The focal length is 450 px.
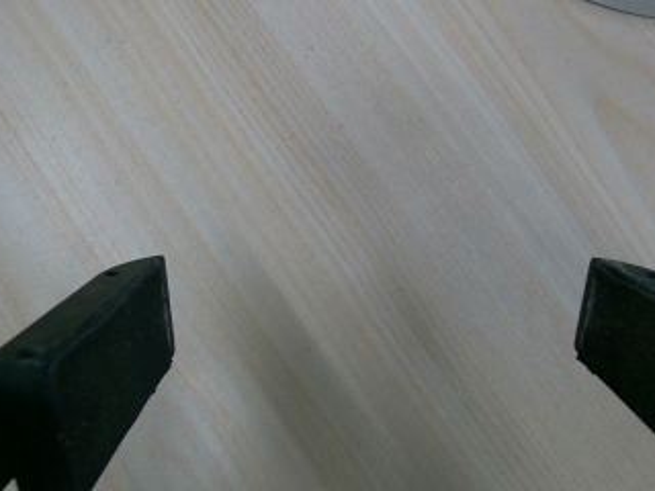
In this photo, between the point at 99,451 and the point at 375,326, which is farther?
the point at 375,326

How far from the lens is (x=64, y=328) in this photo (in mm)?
64

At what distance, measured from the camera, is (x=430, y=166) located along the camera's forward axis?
0.465 feet

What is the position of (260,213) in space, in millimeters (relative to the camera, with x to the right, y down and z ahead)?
(-20, -10, 137)

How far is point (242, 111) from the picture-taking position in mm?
140

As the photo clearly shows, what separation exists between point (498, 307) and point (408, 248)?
0.034 m

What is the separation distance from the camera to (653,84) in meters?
0.150

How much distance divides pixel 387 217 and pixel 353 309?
0.100ft

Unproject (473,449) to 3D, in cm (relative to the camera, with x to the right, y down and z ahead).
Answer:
(4.4, 6.2, 13.4)

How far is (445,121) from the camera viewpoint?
0.472ft

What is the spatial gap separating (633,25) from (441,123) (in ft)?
0.261

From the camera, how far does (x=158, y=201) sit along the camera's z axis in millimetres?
135

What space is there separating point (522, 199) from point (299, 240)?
0.073 meters

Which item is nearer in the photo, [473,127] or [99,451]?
[99,451]

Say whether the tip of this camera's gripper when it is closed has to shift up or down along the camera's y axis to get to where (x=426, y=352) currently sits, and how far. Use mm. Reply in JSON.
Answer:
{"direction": "down", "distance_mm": 26}

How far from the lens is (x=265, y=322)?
13.3cm

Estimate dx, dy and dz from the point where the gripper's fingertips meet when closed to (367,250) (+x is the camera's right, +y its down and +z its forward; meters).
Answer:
(0.002, -0.005, 0.026)

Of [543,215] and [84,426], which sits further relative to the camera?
[543,215]

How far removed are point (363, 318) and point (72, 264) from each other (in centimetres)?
8.7

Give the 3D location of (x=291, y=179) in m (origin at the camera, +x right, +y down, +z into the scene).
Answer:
(-0.011, -0.021, 0.138)

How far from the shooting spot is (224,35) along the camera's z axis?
5.58 inches

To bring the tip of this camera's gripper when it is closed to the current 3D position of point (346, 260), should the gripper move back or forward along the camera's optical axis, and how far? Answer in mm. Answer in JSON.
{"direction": "forward", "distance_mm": 25}

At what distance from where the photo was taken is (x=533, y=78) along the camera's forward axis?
147 millimetres

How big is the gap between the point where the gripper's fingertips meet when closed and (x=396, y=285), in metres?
0.028
